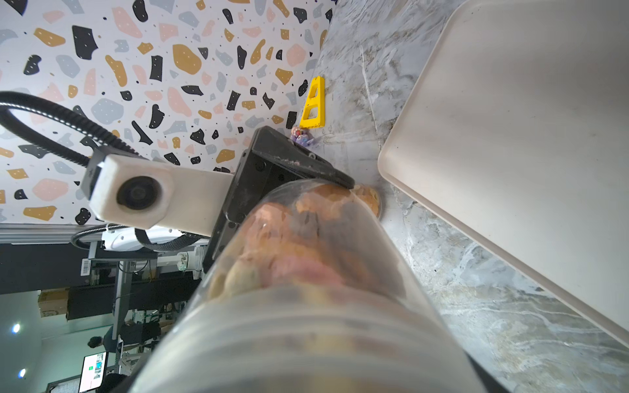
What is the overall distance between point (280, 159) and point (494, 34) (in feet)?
1.14

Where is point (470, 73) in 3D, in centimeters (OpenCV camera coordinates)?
(22.6, -15.9, 30.9)

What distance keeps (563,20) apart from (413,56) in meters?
0.18

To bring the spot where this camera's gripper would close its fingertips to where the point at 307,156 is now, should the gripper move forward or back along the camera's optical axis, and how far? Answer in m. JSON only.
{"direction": "forward", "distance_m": 0.043}

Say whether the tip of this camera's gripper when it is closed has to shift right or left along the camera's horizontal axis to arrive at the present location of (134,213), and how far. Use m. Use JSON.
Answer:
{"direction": "left", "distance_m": 0.102}

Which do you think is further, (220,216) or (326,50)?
(326,50)

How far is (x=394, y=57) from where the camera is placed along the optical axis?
41.6 centimetres

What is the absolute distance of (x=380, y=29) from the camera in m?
0.45

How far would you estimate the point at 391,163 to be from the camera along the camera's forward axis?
39.3cm

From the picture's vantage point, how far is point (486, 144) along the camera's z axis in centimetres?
28.8

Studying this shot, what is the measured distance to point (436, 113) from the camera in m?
0.34

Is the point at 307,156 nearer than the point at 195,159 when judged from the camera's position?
Yes

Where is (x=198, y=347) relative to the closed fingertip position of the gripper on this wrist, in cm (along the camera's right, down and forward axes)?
(-2.2, -2.4, -5.3)

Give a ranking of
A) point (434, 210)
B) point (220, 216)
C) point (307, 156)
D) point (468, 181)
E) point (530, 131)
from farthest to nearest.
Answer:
point (434, 210) > point (468, 181) > point (530, 131) > point (220, 216) > point (307, 156)

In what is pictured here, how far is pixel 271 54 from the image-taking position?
0.62 meters

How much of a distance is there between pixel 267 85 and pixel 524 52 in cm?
57.3

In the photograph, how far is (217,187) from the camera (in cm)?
17.4

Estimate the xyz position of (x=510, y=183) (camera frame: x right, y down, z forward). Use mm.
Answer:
(242, -13, 264)

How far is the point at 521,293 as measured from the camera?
250 millimetres

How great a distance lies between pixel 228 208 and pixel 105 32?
22.76 inches

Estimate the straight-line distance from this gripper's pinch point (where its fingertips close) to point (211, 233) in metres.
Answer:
0.12

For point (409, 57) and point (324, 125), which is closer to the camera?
point (409, 57)

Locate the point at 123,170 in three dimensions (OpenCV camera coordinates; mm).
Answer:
(-99, -12, 117)

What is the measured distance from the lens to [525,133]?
258 mm

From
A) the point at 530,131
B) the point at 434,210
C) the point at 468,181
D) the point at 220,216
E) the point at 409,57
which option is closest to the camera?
the point at 220,216

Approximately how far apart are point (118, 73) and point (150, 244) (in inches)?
15.97

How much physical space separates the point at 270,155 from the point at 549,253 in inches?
12.07
